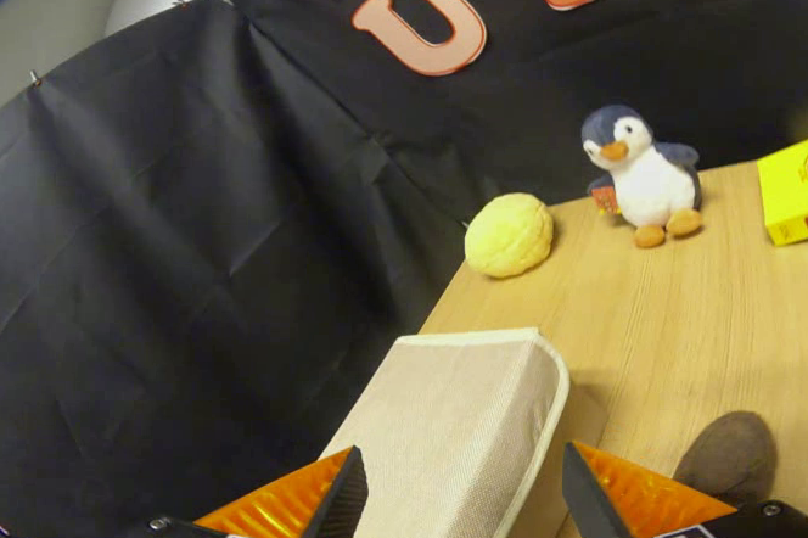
Left/right direction to push the yellow bumpy ball to the plush penguin: right.
To place the beige fabric storage box at 445,408 at the plush penguin, the robot would have to move it horizontally to the right in the image.
the beige fabric storage box at 445,408 is the destination; in depth from the camera, the yellow bumpy ball goes closer
the on-screen vertical direction for getting the beige fabric storage box at 445,408 to the yellow bumpy ball is up
the depth move for the plush penguin to reach the beige fabric storage box at 445,408, relative to the camera, is closer
Vertical direction in the photo, the beige fabric storage box at 445,408 to the plush penguin: up.
